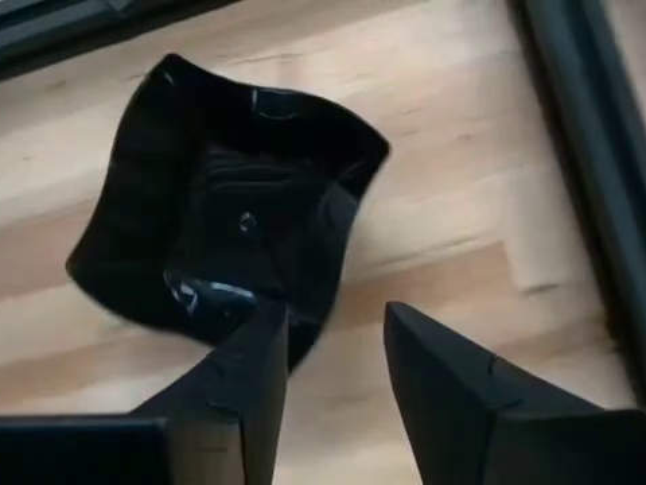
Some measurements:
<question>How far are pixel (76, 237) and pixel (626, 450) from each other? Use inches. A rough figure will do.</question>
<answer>8 in</answer>
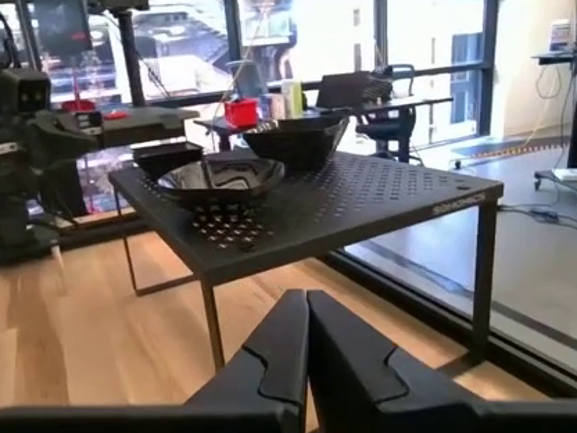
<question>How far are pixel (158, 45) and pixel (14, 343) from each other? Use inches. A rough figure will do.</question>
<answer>133 in</answer>
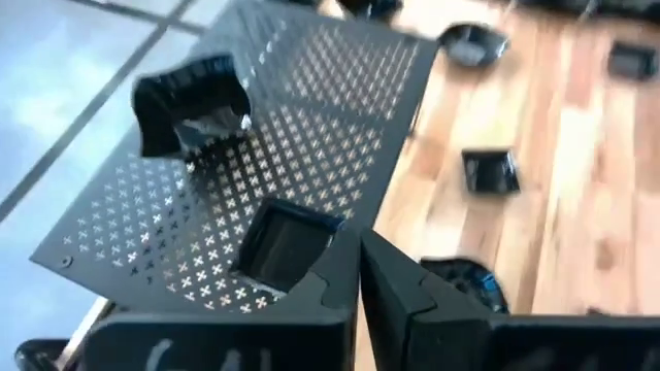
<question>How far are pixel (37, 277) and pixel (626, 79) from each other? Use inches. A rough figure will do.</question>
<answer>70 in</answer>
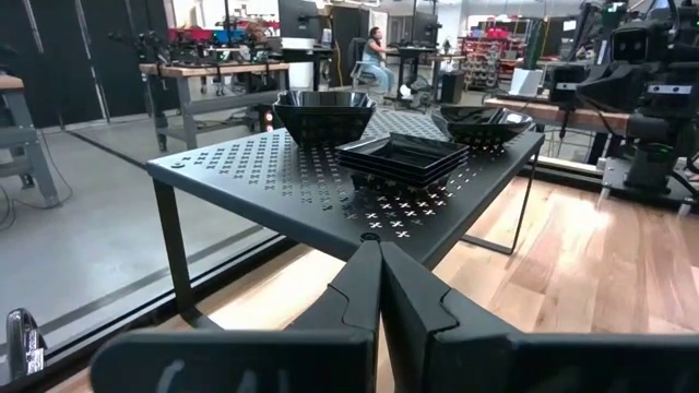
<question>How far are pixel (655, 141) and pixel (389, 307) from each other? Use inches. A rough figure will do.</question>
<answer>28 in</answer>
